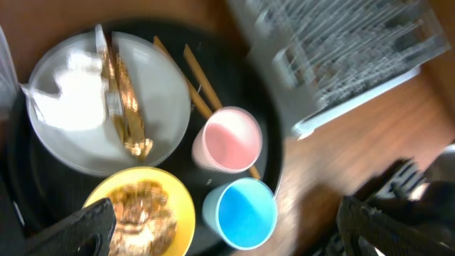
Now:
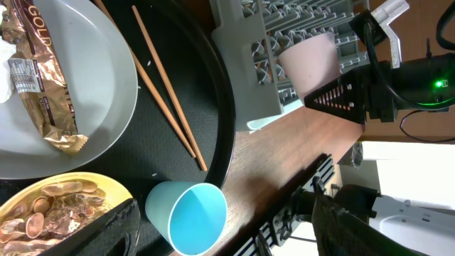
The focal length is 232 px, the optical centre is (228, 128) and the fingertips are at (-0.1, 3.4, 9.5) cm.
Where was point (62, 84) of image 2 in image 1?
[136, 109]
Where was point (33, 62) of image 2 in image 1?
[119, 95]
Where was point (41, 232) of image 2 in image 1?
[121, 218]
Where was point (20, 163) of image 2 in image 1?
[108, 166]
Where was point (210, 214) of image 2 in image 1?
[257, 208]
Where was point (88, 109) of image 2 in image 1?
[154, 126]
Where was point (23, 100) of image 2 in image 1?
[112, 121]
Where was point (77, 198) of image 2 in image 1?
[146, 194]
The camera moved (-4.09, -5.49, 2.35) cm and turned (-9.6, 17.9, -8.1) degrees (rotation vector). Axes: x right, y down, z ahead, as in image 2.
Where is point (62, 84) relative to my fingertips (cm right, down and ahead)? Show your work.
Match in image 1: (136, 109)
Lens distortion: small
Without the rotation = (136, 109) rotated by (9.6, -17.9, 8.1) degrees = (39, 38)
Disparity in y = 38 - 84 = -46 px
Pixels from centre = 38 - 128 = -90 px
Depth = (focal length * move down - pixels from centre * move ahead) / disparity = (232 * (-5.49) - (-90) * 2.35) / (-46) = (-1273.68 - (-211.5)) / (-46) = -1062.18 / (-46) = 23.1 cm
Right of the camera ~ -16.8 cm
Down from the camera ~ -4.5 cm
From the fingertips = (right, down, depth) - fingertips = (-16.8, -4.5, 23.1) - (-0.1, 3.4, 9.5) = (-16.7, -7.9, 13.6) cm
Would closing now pinch that exact spot? no
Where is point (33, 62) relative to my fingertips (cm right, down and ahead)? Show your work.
Match in image 1: (119, 95)
Lens distortion: small
Without the rotation = (119, 95) rotated by (9.6, -17.9, 8.1) degrees = (13, 14)
Disparity in y = 14 - 62 = -48 px
Pixels from centre = 14 - 128 = -114 px
Depth = (focal length * move down - pixels from centre * move ahead) / disparity = (232 * (-5.49) - (-114) * 2.35) / (-48) = (-1273.68 - (-267.9)) / (-48) = -1005.78 / (-48) = 21.0 cm
Right of the camera ~ -18.0 cm
Down from the camera ~ -6.2 cm
From the fingertips = (right, down, depth) - fingertips = (-18.0, -6.2, 21.0) - (-0.1, 3.4, 9.5) = (-17.9, -9.6, 11.5) cm
Would closing now pinch that exact spot? no
